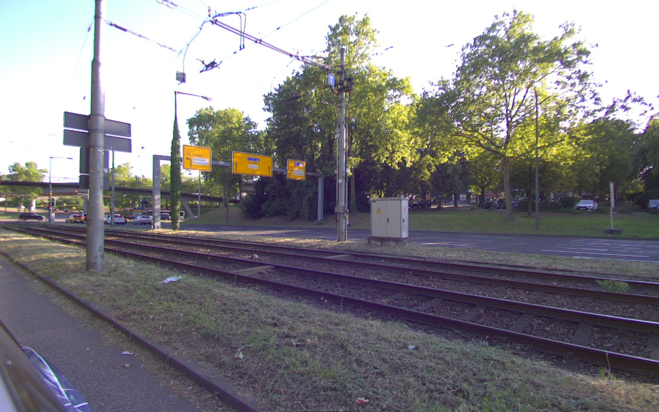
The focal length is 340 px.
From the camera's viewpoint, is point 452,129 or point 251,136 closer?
point 452,129

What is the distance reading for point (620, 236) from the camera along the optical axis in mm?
20337

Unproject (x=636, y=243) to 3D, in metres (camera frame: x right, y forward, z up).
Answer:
(14.93, 16.41, -1.82)

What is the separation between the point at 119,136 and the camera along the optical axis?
8.47 m

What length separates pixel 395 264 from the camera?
10264mm

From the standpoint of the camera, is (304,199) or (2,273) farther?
(304,199)

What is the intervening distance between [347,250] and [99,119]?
337 inches

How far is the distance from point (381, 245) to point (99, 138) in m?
9.26

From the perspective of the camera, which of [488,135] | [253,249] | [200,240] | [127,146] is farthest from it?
[488,135]

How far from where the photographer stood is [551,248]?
14265 mm

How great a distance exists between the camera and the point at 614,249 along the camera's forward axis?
13513 mm

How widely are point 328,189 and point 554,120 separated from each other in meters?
24.6

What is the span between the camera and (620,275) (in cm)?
753

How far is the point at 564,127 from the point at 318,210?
24.3 m

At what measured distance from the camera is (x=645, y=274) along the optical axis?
744cm

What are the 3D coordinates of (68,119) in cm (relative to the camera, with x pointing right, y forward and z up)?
(-573, 765, 185)

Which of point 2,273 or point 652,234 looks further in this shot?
point 652,234

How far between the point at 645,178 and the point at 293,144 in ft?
217

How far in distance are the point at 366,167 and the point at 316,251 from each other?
32188 mm

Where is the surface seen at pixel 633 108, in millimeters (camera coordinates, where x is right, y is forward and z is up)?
(21541, 23842, 6496)

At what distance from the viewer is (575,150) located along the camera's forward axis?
27383 mm

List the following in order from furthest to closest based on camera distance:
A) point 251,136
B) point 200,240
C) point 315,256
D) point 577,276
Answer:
point 251,136
point 200,240
point 315,256
point 577,276

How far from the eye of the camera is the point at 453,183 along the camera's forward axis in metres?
53.0
